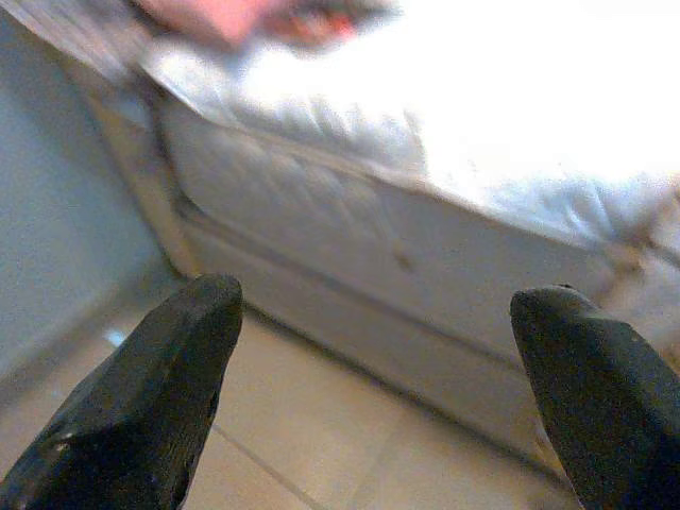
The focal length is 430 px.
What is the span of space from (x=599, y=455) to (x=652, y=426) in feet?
0.044

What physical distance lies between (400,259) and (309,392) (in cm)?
44.0

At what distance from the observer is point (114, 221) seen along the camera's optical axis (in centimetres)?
96.0

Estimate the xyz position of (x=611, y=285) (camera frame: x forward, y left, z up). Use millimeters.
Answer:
(408, -253, -28)

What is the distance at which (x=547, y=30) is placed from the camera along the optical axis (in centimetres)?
57.6

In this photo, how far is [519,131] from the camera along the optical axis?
43.4 centimetres

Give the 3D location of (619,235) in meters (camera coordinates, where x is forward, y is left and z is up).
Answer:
(0.385, -0.247, 0.018)

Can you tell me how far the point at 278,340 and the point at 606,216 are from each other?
0.736 m

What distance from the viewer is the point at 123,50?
0.662 meters

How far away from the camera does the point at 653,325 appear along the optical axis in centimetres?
40.2

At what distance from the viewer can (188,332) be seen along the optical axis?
0.234 ft

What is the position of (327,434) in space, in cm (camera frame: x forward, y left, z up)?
(82.7, 2.9, -34.1)

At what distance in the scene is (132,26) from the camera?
0.700 m

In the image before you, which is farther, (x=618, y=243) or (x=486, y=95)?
(x=486, y=95)

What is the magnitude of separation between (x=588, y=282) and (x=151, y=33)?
2.420 ft

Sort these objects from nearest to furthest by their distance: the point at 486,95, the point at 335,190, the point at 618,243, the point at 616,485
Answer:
the point at 616,485
the point at 618,243
the point at 486,95
the point at 335,190

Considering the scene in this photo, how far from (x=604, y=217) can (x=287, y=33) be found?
0.523m

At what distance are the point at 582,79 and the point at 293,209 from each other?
1.310 ft

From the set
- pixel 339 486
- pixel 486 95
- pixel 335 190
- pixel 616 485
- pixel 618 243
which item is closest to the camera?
pixel 616 485

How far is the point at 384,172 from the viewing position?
0.499 metres

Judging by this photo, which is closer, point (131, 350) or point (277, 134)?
point (131, 350)

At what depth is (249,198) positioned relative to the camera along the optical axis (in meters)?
0.709
